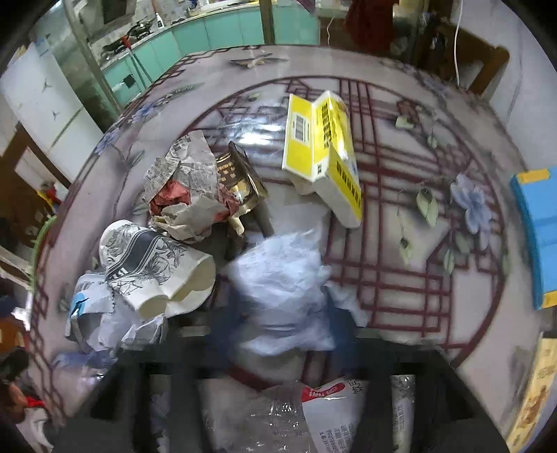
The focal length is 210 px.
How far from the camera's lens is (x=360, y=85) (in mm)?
270

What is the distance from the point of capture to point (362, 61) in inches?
12.63

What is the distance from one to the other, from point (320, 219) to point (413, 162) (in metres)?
0.137

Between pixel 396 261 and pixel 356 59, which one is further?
pixel 356 59

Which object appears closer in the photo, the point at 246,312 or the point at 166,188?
the point at 246,312

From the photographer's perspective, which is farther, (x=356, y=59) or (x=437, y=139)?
(x=356, y=59)

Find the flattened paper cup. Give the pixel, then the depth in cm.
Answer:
(157, 265), 13.5 cm

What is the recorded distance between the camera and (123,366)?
0.162ft

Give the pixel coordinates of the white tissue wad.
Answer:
(282, 272)

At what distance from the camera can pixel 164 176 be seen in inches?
4.81

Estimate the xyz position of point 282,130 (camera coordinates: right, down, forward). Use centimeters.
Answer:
(0.4, -12.0, 22.5)

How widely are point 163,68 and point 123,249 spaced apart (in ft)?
8.708

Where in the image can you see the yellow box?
(324, 153)

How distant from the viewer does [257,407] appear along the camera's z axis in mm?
120

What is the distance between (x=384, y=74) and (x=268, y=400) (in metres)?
0.516

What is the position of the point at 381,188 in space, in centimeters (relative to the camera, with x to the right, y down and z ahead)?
(9.8, -4.5, 18.6)

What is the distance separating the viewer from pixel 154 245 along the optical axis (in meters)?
0.136

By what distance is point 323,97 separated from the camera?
0.194 m

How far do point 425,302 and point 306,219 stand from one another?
125 millimetres

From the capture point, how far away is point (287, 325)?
0.095m
